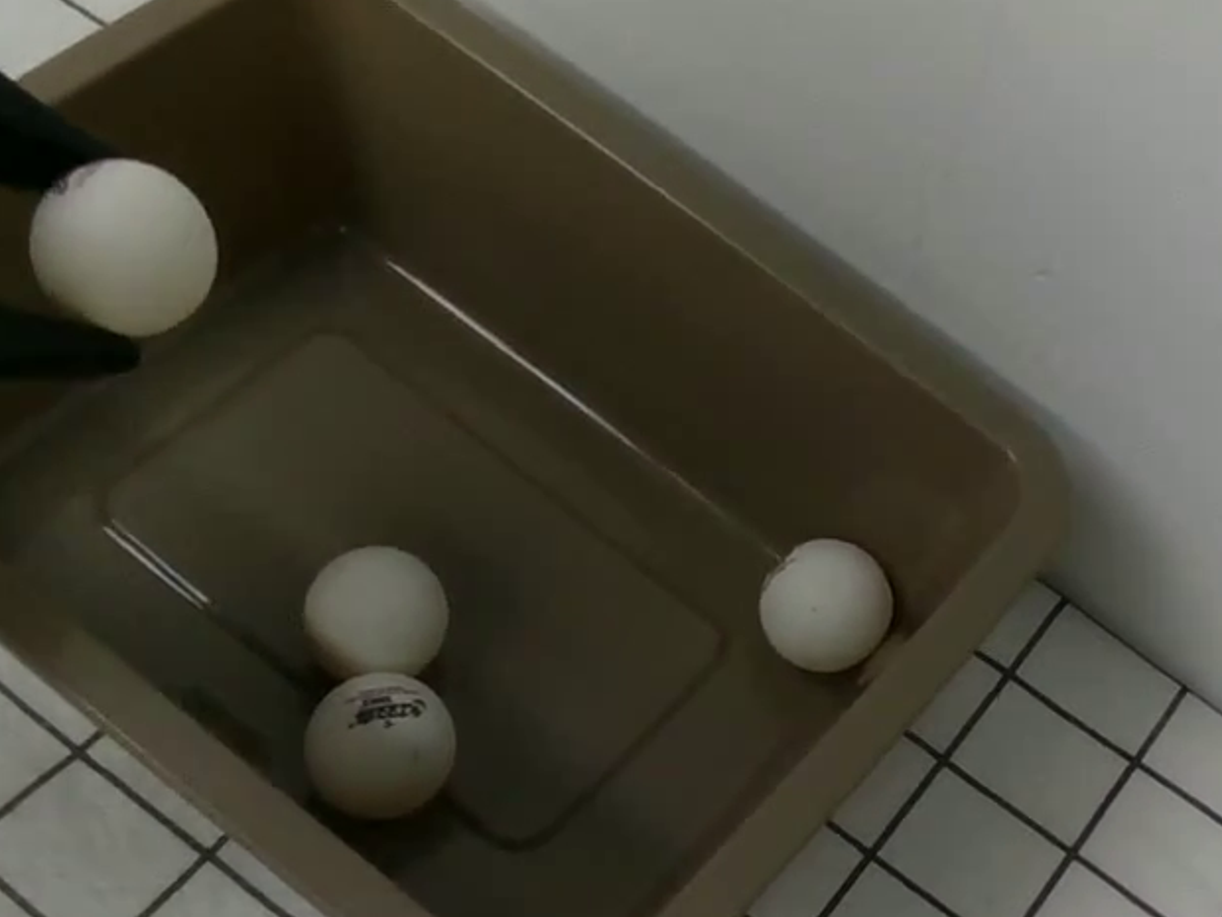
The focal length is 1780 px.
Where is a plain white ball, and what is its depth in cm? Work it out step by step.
Pixel: (119, 233)
Edges: (87, 321), (162, 171)
Apparent size = sqrt((162 - 87)^2 + (321 - 171)^2) = 168 px
Real size: about 4.0 cm
Distance from the camera = focal length * real size / apparent size = 1780 * 4.0 / 168 = 42.4 cm
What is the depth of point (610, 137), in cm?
53.2
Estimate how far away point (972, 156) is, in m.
0.49
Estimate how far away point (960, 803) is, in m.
0.54
